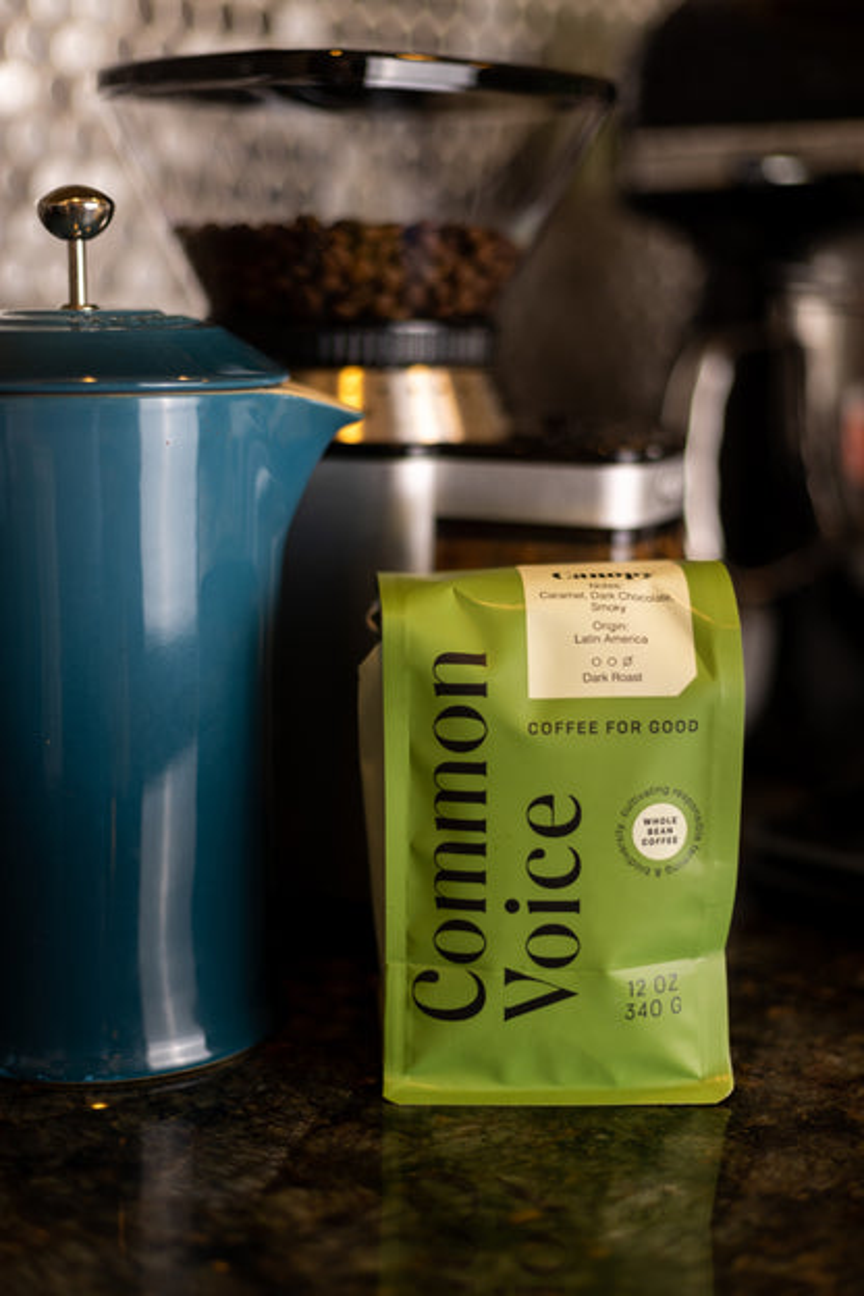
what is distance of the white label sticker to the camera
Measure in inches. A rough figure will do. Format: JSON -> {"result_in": 35}
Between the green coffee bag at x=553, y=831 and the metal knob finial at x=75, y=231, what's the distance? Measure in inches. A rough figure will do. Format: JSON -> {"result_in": 11}
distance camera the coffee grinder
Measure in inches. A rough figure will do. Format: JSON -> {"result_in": 41}
